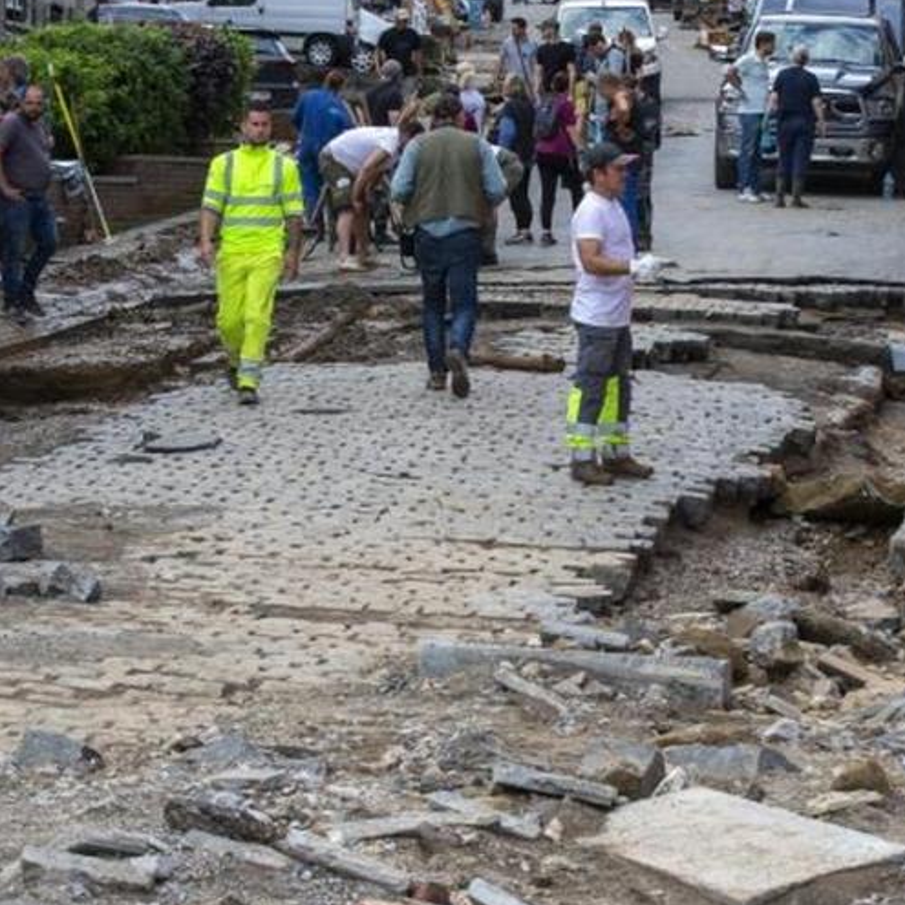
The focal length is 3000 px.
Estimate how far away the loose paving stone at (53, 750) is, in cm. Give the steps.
Edge pixels: (12, 752), (102, 756)
Actual size ≈ 28.1 cm
Apparent size = √((102 - 12)² + (756 - 752)²) = 90 px
Distance = focal length × actual size / apparent size = 3000 × 28.1 / 90 = 936.7 cm
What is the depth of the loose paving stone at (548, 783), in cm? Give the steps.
Edge pixels: (490, 773), (622, 797)
Actual size ≈ 40.8 cm
Apparent size = √((622 - 490)² + (797 - 773)²) = 134 px
Distance = focal length × actual size / apparent size = 3000 × 40.8 / 134 = 913.4 cm
